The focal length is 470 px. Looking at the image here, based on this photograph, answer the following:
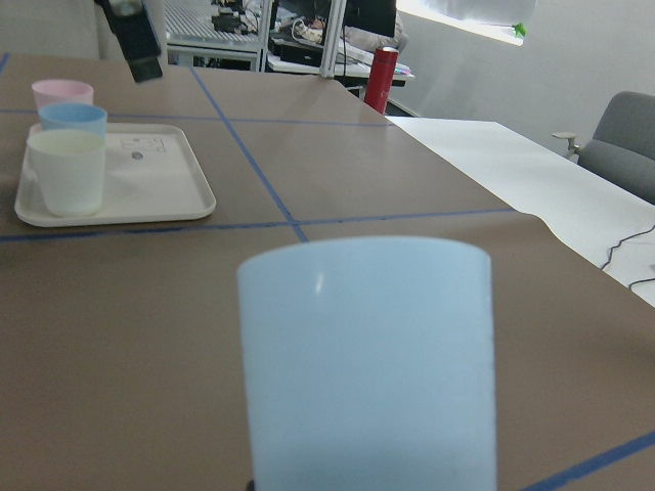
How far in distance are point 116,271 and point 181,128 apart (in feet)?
1.431

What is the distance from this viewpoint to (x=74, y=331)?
40.0 cm

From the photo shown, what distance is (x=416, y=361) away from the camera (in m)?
0.107

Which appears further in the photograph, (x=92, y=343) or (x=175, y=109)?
(x=175, y=109)

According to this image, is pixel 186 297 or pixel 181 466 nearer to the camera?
pixel 181 466

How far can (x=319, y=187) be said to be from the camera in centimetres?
73.0

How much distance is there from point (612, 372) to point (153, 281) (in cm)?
47.3

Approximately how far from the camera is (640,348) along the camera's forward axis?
0.522 metres

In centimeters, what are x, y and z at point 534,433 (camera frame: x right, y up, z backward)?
(17.2, -15.9, -39.6)

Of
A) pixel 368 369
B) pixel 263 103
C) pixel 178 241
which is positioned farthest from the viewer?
pixel 263 103

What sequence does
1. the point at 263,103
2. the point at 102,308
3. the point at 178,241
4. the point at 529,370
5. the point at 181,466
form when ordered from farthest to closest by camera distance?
the point at 263,103 > the point at 178,241 > the point at 529,370 > the point at 102,308 > the point at 181,466

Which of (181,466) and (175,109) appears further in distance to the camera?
(175,109)

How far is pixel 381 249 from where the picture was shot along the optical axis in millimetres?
108

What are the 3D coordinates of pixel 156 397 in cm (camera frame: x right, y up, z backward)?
(-13.2, -11.7, -36.0)

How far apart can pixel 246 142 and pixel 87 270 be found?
17.00 inches

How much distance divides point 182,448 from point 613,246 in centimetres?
96.6

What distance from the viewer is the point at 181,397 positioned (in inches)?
14.34

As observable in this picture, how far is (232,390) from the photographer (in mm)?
378

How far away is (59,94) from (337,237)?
1.505 ft

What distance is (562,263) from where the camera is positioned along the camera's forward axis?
25.96 inches

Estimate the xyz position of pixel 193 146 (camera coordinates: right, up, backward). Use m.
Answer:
(-0.222, 0.160, -0.781)

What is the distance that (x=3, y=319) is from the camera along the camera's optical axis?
398 mm

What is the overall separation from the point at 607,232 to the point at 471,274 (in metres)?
1.087
